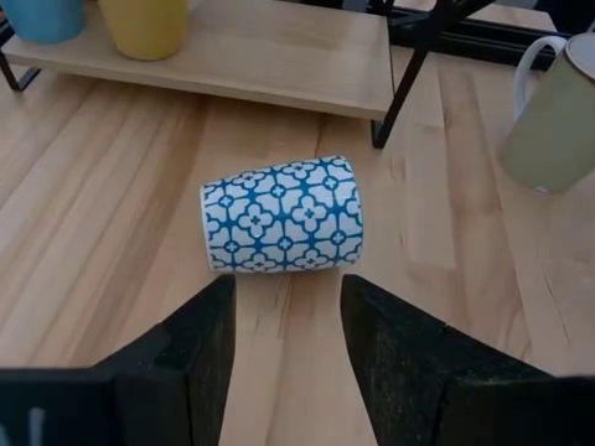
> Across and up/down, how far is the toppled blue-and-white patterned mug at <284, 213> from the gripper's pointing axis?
0.6 centimeters right, 2.7 centimeters down
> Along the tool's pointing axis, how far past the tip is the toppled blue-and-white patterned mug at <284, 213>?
about 15.6 centimeters
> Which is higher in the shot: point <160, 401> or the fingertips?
the fingertips
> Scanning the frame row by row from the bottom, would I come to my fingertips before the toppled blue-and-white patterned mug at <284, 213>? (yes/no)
yes
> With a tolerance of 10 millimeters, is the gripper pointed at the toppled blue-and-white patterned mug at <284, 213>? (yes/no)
no
